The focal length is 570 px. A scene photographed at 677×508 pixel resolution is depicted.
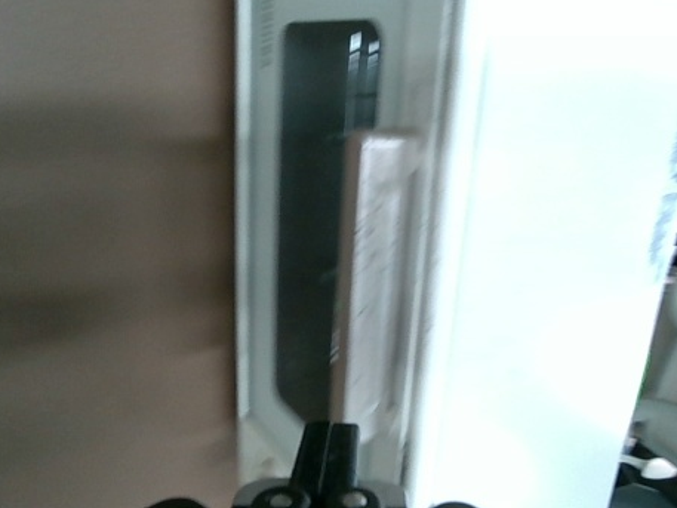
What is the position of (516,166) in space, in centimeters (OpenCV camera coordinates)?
(7.2, -3.5, 22.6)

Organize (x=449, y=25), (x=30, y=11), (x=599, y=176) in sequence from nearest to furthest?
(x=449, y=25)
(x=599, y=176)
(x=30, y=11)

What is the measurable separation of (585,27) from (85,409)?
0.357 metres

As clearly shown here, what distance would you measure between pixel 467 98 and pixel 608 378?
0.707 ft

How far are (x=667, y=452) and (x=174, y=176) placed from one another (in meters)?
1.353

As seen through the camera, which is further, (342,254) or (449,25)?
(342,254)

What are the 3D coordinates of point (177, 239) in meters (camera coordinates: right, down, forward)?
(-0.104, -0.010, 0.375)

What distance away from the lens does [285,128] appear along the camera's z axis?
31.0 centimetres

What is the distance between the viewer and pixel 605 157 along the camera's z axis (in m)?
0.260

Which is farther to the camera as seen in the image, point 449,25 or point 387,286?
point 387,286

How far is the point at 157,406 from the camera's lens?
40.2 centimetres

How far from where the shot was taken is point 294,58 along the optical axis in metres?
0.292

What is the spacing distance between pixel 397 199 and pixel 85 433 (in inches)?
11.04

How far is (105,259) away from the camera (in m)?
0.353

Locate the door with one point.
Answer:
(325, 227)

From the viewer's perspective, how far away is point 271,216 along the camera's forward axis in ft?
1.108

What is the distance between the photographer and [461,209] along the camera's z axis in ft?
0.710

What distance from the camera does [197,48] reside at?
34.7 cm
